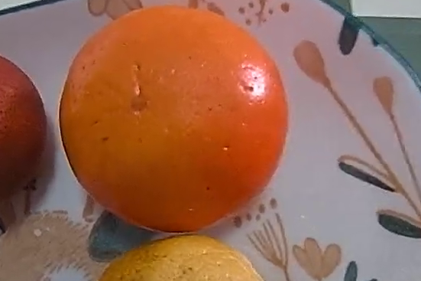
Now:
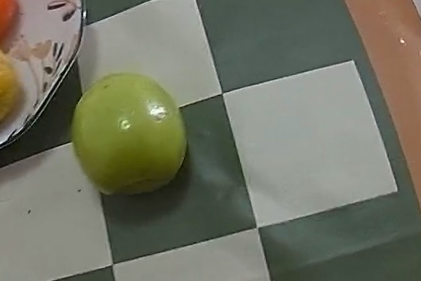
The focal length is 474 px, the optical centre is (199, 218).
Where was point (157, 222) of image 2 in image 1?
out of view
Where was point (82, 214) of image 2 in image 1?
out of view
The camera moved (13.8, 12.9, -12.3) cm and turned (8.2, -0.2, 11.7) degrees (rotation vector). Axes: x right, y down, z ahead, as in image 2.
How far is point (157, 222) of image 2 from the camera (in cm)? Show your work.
Same point in image 1: out of view, so can't triangulate
Depth ≈ 24.5 cm
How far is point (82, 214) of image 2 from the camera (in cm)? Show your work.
Same point in image 1: out of view, so can't triangulate
Depth ≈ 25.5 cm
